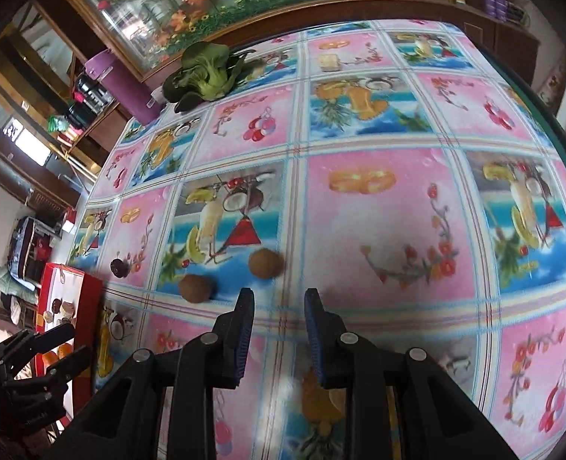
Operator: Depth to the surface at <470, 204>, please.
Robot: 131 millimetres
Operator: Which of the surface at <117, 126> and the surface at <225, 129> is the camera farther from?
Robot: The surface at <117, 126>
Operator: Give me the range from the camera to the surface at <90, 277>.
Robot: 205 millimetres
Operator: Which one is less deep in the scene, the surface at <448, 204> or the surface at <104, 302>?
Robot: The surface at <448, 204>
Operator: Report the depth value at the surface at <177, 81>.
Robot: 266 millimetres
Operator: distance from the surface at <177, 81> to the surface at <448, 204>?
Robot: 371 millimetres
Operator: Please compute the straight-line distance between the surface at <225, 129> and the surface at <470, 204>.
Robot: 275 millimetres
